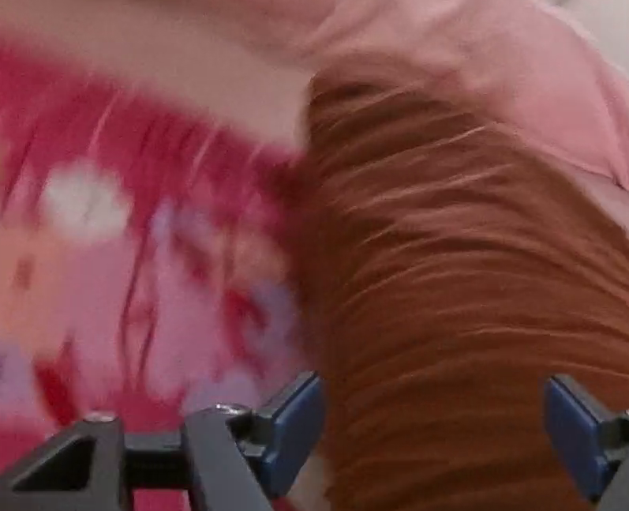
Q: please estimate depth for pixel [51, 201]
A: approximately 11 inches
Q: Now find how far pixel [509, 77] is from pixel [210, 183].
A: approximately 20 inches
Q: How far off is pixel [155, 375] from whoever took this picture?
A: approximately 10 inches
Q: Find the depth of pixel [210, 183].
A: approximately 14 inches
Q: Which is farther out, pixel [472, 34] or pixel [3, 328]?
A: pixel [472, 34]
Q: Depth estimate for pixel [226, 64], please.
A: approximately 20 inches
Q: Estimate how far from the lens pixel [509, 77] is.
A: approximately 28 inches
